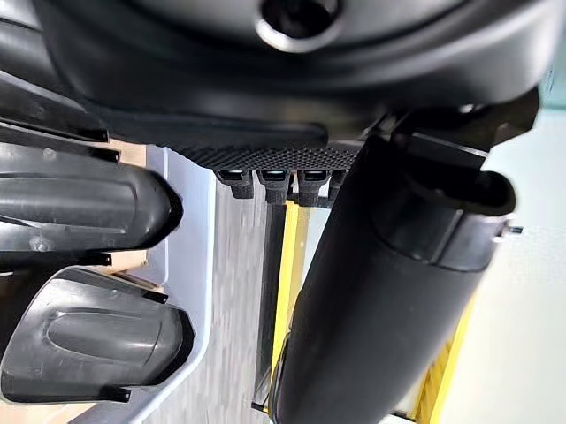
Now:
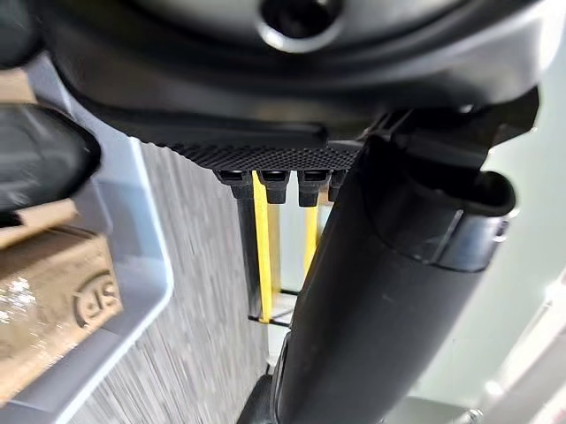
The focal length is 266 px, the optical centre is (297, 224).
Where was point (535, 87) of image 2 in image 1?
on the gripper
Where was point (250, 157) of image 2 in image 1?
on the gripper
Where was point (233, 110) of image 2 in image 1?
on the gripper
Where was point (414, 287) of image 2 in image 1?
on the gripper
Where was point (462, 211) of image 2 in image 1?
on the gripper
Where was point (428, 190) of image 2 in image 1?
on the gripper
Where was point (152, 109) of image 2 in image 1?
on the gripper
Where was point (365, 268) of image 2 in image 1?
on the gripper
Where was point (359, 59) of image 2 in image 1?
on the gripper
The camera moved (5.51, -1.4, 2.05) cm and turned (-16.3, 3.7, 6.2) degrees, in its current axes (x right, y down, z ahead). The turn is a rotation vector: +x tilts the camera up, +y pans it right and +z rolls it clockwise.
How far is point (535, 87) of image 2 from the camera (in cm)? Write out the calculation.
Same point in image 1: it moves with the camera, so can't triangulate
Depth by eye ≈ 5.7 cm
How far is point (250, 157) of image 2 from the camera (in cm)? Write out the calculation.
Same point in image 1: it moves with the camera, so can't triangulate
Depth by eye ≈ 10.5 cm
